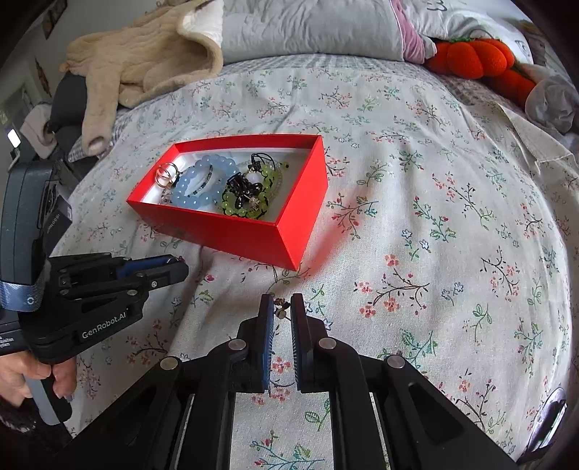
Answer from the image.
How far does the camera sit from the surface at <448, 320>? Maybe 11.9 centimeters.
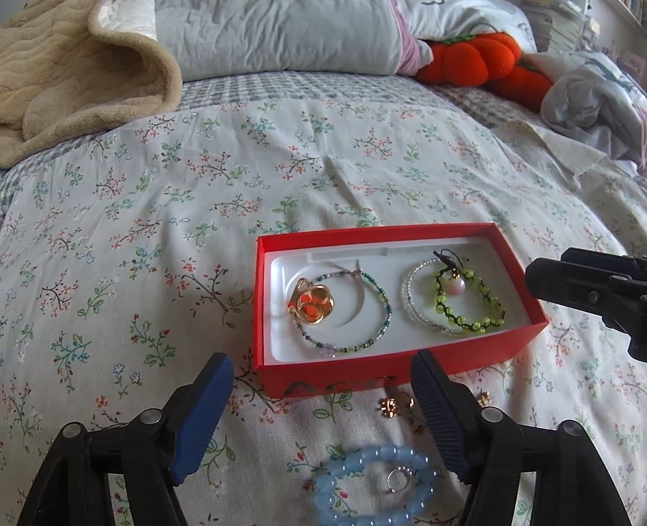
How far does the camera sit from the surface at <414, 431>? Maybe 16.8 centimeters.
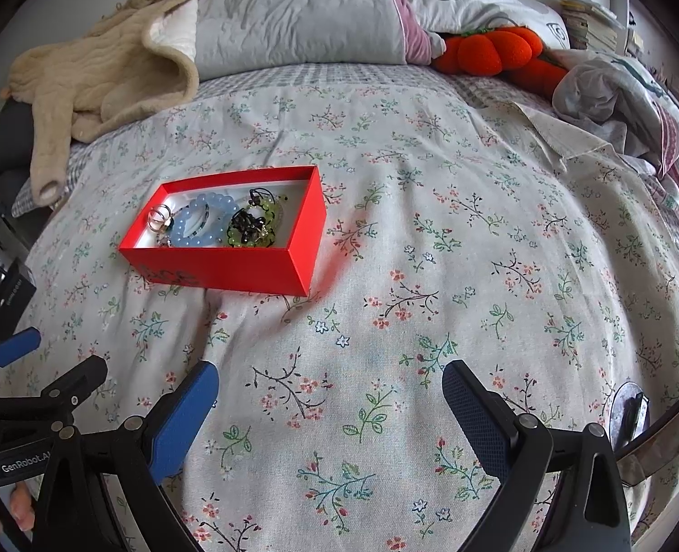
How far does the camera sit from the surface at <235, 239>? Maybe 20.2 centimeters.
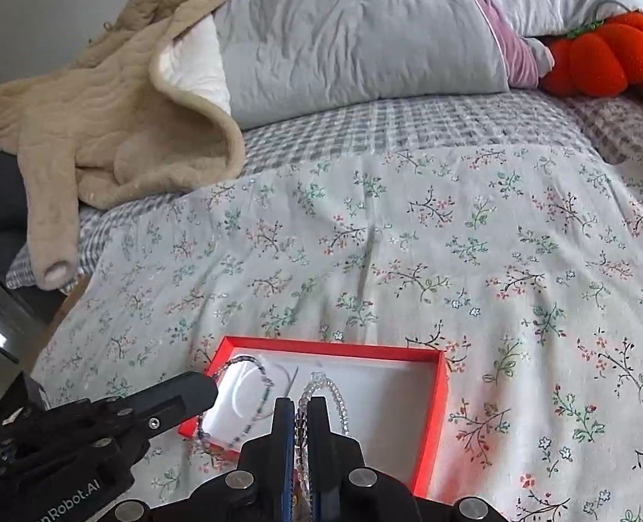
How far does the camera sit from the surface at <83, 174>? Maybe 88.6 centimeters.
